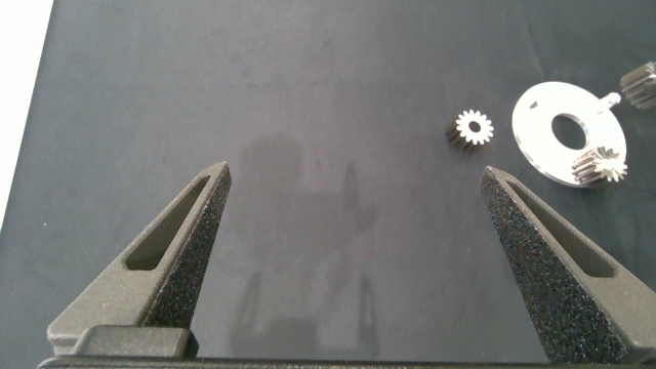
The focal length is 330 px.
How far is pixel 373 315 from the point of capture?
1.016 ft

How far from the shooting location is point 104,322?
64 mm

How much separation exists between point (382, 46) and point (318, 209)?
23.1 centimetres

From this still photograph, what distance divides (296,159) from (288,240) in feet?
0.283

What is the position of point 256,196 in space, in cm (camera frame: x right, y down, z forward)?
(-7.1, 1.2, 33.5)

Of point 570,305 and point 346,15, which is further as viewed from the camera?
point 346,15

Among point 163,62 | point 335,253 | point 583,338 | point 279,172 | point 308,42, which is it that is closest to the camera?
point 583,338

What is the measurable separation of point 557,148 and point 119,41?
0.525m

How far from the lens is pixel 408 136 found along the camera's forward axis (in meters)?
0.379

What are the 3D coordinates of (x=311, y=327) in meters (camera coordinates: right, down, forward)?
(-0.015, 0.130, 0.300)

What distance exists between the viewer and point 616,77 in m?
0.448

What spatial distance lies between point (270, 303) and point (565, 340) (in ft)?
0.851

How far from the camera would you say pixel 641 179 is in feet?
1.296

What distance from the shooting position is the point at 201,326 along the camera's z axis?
291 millimetres

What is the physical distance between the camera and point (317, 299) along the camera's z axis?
0.309 m

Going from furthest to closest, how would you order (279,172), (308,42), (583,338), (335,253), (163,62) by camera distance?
(308,42) → (163,62) → (279,172) → (335,253) → (583,338)

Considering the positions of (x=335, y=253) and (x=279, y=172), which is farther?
(x=279, y=172)

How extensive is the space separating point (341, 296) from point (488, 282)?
15.0 cm

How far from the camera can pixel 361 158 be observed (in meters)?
0.362

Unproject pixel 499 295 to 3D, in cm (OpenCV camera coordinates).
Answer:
(17.1, 11.1, 32.9)

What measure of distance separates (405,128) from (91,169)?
0.330m

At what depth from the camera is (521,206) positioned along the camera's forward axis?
3.87 inches

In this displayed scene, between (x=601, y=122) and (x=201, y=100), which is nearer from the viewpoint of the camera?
(x=201, y=100)
